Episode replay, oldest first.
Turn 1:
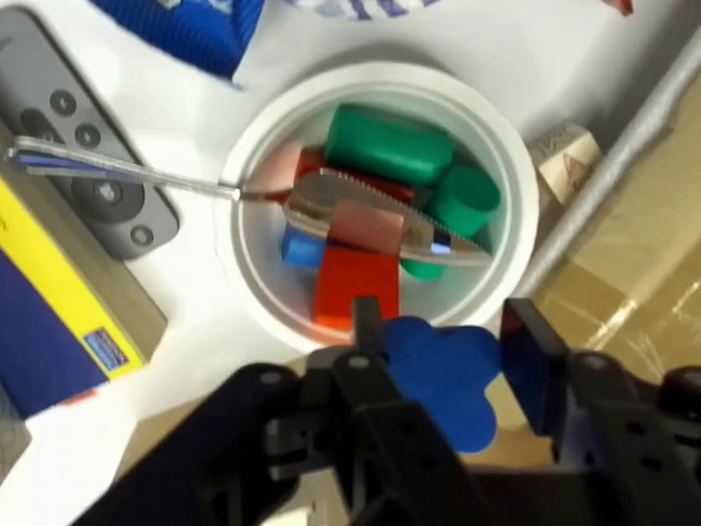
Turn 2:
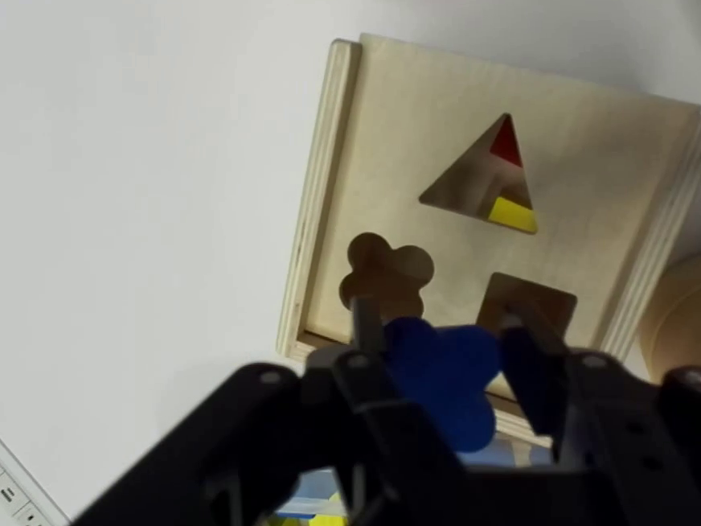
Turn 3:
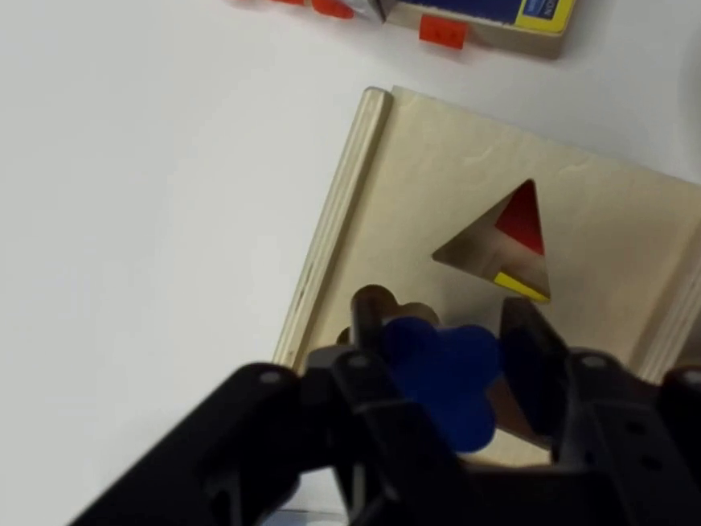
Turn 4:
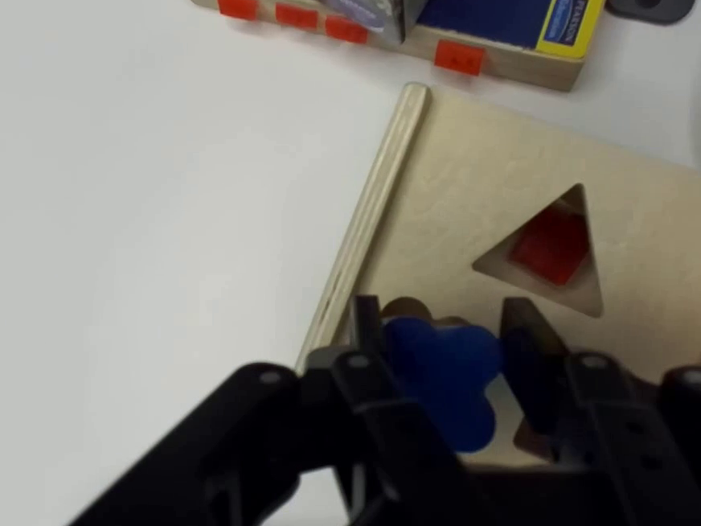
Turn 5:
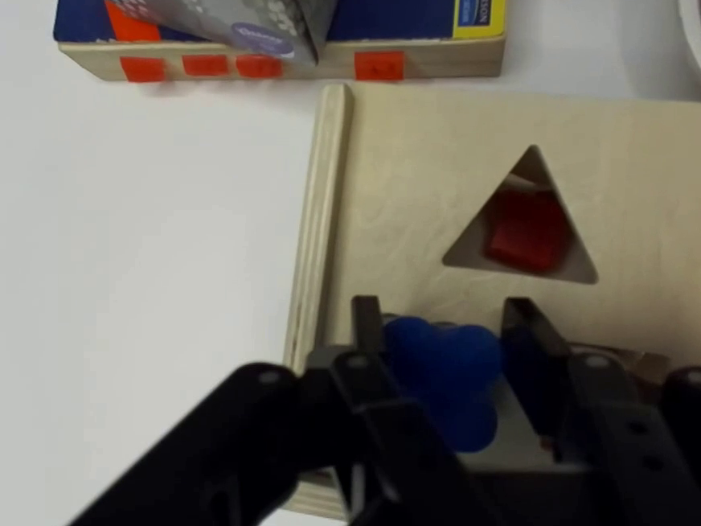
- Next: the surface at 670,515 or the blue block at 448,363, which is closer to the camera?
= surface at 670,515
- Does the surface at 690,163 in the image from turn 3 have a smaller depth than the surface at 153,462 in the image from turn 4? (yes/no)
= No.
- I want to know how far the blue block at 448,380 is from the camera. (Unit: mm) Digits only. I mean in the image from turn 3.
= 165
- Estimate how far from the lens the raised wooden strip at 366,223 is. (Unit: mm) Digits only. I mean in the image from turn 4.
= 225
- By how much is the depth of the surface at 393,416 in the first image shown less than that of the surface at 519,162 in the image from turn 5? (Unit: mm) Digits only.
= 112
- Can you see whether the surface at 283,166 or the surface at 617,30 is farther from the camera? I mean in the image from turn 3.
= surface at 283,166
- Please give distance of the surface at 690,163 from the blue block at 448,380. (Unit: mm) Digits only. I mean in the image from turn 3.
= 248
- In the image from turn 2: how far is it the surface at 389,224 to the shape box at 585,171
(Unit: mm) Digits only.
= 80
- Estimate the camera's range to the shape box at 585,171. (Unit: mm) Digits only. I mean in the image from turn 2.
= 229
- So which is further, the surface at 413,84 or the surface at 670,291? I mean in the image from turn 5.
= surface at 413,84
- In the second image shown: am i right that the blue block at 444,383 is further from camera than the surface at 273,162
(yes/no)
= No.
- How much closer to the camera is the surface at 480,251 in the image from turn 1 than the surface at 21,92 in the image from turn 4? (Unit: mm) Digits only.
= 119
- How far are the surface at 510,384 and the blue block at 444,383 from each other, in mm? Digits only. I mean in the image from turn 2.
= 18
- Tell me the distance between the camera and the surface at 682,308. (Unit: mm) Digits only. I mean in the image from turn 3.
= 216
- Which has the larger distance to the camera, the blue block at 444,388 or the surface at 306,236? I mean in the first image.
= surface at 306,236
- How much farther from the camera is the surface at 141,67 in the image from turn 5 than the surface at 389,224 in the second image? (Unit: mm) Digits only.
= 80
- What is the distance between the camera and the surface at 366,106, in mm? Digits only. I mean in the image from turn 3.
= 233
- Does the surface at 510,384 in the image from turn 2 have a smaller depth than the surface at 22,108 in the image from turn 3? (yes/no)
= Yes.
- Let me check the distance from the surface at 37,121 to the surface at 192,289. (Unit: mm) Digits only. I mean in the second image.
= 176
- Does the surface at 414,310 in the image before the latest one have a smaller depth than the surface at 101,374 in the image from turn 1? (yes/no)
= Yes.
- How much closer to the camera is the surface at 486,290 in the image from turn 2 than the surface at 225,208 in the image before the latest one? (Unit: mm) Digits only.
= 126
